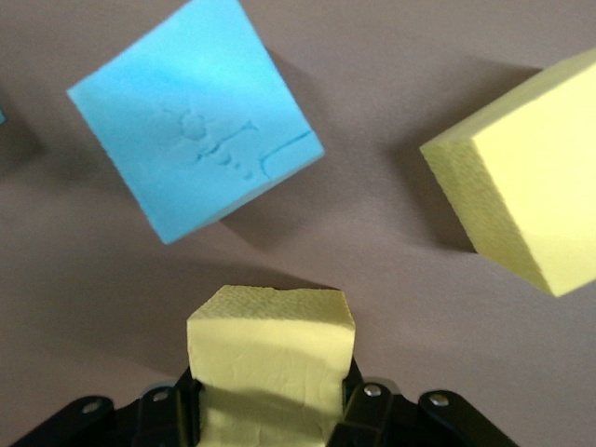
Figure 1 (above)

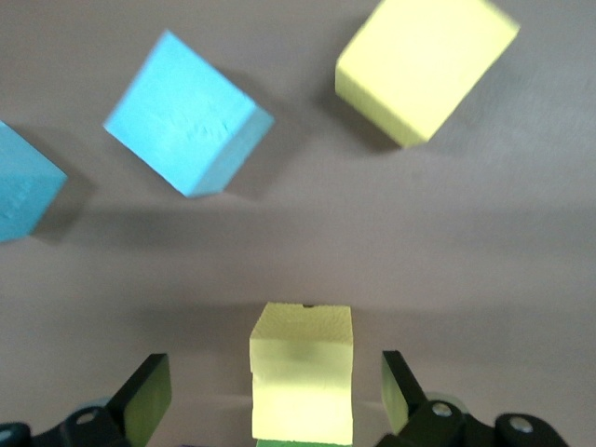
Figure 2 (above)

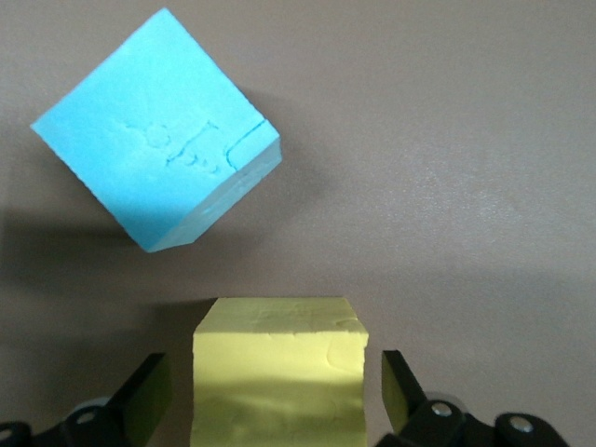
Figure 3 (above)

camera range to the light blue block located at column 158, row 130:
123 mm
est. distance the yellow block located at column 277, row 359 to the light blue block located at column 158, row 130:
89 mm
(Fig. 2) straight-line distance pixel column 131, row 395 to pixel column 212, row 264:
147 mm
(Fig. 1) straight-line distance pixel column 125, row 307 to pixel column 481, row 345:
185 mm
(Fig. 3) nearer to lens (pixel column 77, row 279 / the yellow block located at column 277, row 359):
the yellow block located at column 277, row 359
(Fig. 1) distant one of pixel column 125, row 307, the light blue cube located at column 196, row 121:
pixel column 125, row 307
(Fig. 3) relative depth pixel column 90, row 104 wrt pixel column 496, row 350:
-67 mm
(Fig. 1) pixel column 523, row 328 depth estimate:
176 mm
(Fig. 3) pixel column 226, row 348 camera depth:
123 mm
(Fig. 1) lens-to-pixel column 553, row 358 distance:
178 mm
